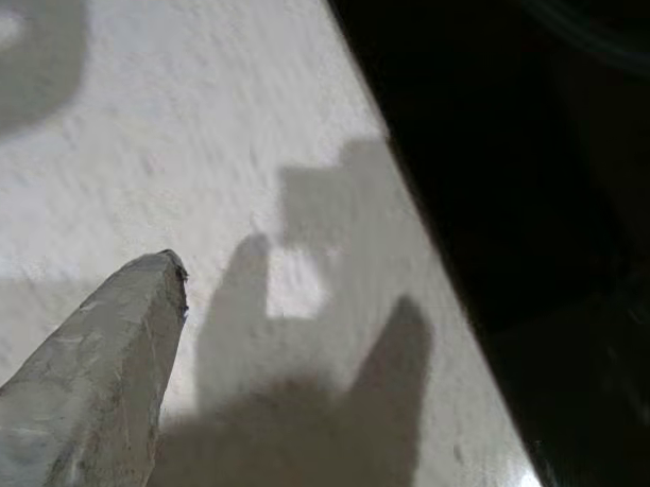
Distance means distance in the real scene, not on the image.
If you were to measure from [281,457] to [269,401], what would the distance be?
1.8 centimetres

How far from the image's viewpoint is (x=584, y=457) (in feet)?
0.704

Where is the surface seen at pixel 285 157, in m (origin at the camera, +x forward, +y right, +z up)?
(0.245, -0.013, 0.029)

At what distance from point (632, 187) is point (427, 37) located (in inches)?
3.66

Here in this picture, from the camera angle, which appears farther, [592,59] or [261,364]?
[592,59]

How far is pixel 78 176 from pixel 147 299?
0.146 m

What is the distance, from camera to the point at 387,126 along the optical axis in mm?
248

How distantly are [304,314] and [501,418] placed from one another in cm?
7.4

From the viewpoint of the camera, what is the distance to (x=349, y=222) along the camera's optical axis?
0.785ft

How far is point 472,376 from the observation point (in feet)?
0.736

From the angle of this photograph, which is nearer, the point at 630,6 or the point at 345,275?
the point at 345,275

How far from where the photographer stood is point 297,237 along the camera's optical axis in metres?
0.237

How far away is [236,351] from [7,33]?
0.138 m

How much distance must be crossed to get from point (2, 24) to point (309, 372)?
0.163m

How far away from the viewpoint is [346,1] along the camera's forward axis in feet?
0.857

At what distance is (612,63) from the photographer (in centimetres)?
25.9

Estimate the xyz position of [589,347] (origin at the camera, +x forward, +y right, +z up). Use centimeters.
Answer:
(22.5, 9.0, -3.5)

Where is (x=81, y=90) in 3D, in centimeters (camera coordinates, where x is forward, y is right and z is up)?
(25.1, -8.3, 5.2)

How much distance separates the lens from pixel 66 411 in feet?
0.284

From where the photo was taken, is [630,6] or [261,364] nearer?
[261,364]

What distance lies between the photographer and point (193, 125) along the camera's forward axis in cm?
24.8
